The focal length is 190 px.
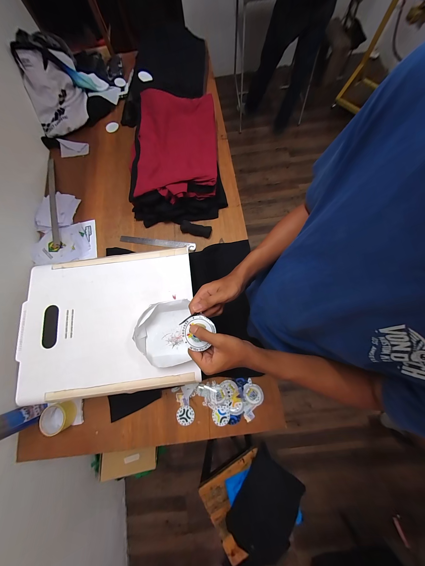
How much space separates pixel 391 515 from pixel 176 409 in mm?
1621

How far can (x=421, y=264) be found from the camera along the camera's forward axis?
0.19 metres

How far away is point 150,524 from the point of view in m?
1.21

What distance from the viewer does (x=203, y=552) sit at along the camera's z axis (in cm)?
113.5

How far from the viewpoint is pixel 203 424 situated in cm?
61.8

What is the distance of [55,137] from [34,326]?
0.96m

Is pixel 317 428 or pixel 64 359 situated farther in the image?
pixel 317 428

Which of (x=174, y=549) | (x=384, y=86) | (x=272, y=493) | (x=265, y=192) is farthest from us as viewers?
(x=265, y=192)

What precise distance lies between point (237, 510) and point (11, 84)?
6.629 feet

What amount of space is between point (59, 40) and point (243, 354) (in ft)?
5.48

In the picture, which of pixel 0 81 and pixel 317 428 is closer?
pixel 0 81

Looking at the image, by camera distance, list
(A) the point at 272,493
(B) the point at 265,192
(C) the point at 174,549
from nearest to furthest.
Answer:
(A) the point at 272,493, (C) the point at 174,549, (B) the point at 265,192

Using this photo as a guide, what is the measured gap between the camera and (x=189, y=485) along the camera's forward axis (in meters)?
1.25

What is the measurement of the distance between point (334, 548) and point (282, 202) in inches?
92.94

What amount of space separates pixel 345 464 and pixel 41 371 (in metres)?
1.77

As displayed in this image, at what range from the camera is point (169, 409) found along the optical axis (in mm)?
622

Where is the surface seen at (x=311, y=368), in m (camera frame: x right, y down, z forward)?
(0.181, 0.157, 0.344)

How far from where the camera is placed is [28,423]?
0.59 meters

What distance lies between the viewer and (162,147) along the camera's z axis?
83.9 cm

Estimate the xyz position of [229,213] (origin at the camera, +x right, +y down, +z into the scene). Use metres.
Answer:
(0.074, -0.300, 0.810)

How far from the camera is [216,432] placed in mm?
607

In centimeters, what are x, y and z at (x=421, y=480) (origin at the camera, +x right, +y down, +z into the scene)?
(129.2, 122.4, 116.2)

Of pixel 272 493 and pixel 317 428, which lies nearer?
pixel 272 493
